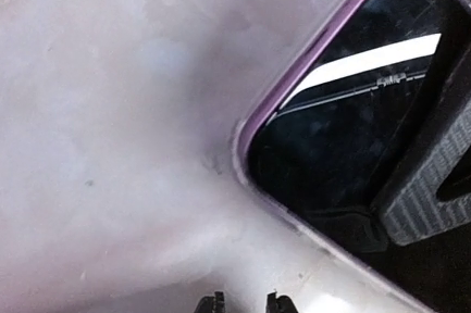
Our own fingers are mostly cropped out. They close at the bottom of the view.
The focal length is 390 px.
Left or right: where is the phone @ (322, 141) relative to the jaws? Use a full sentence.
The phone @ (322, 141) lies to the gripper's right.
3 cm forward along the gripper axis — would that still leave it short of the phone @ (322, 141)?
No
